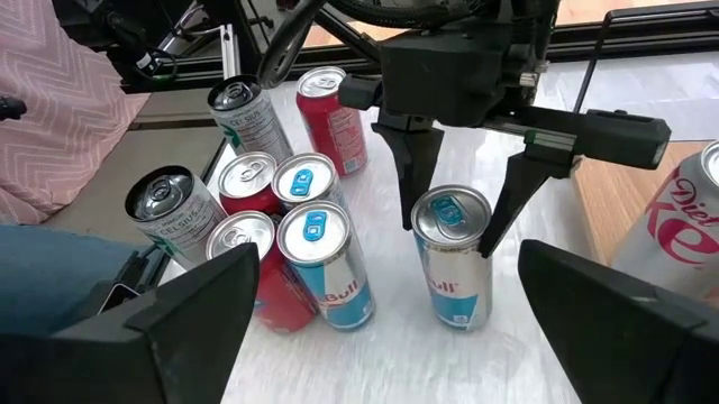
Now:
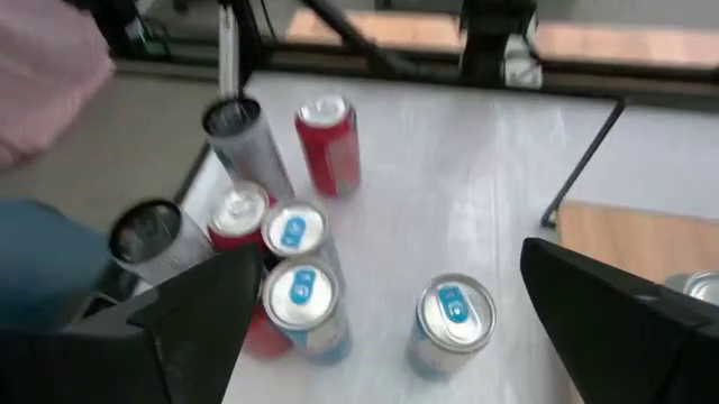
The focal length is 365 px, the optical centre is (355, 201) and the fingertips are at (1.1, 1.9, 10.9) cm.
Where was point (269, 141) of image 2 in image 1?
[272, 116]
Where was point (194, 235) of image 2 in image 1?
[206, 198]
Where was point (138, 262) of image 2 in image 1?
[152, 219]
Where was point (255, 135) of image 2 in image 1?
[258, 108]
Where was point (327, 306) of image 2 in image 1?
[340, 240]
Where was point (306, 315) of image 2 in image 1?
[320, 251]
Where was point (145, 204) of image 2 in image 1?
[160, 171]
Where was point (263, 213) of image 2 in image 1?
[271, 176]
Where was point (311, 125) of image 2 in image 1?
[311, 95]
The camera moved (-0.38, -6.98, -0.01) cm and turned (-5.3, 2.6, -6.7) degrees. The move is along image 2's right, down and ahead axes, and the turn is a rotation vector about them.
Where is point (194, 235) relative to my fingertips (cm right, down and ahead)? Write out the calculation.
Match in image 1: (206, 198)
Lens distortion: small
Without the rotation = (206, 198) rotated by (5.3, -2.6, 6.7) degrees = (189, 145)
Disparity in y = 145 - 235 = -90 px
Pixels from centre = 145 - 201 = -56 px
Depth = (focal length * move down - pixels from centre * move ahead) / disparity = (365 * (-6.98) - (-56) * (-0.01)) / (-90) = (-2547.7 - 0.56) / (-90) = -2548.26 / (-90) = 28.3 cm
Right of the camera = (x - centre x) * depth / focal length = (194 - 355) * 28.3 / 365 = -12.5 cm
Down from the camera = (y - centre y) * depth / focal length = (235 - 201) * 28.3 / 365 = 2.6 cm
Offset = (right, down, depth) - fingertips = (-12.5, 2.6, 28.3) - (1.1, 1.9, 10.9) = (-13.6, 0.7, 17.4) cm
Between the fingers? no
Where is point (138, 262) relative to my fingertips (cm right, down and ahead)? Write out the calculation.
Match in image 1: (152, 219)
Lens distortion: small
Without the rotation = (152, 219) rotated by (5.3, -2.6, 6.7) degrees = (130, 160)
Disparity in y = 160 - 262 = -102 px
Pixels from centre = 160 - 201 = -41 px
Depth = (focal length * move down - pixels from centre * move ahead) / disparity = (365 * (-6.98) - (-41) * (-0.01)) / (-102) = (-2547.7 - 0.41) / (-102) = -2548.11 / (-102) = 25.0 cm
Right of the camera = (x - centre x) * depth / focal length = (138 - 355) * 25.0 / 365 = -14.9 cm
Down from the camera = (y - centre y) * depth / focal length = (262 - 201) * 25.0 / 365 = 4.2 cm
Offset = (right, down, depth) - fingertips = (-14.9, 4.2, 25.0) - (1.1, 1.9, 10.9) = (-16.0, 2.3, 14.1) cm
Between the fingers? no
